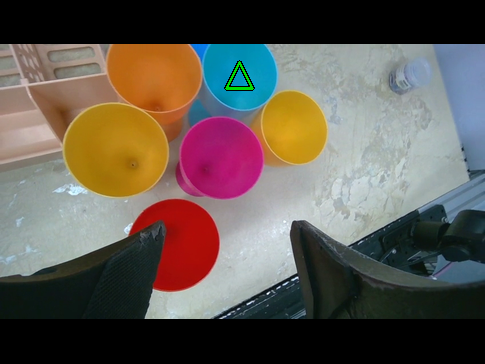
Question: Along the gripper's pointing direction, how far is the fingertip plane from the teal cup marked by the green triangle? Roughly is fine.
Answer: 231 mm

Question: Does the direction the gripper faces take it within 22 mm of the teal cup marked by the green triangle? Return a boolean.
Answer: true

